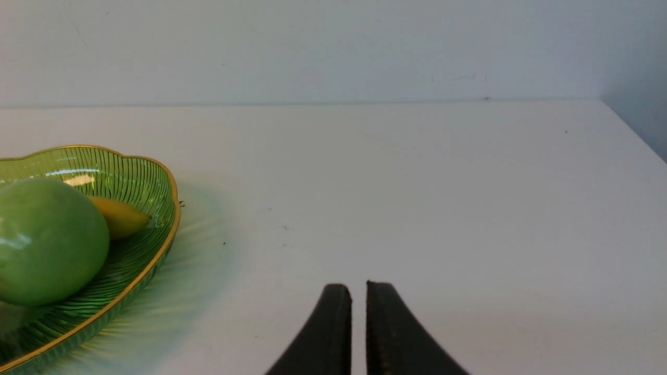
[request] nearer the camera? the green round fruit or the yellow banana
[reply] The green round fruit
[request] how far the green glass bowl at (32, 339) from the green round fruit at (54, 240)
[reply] 7.2 cm
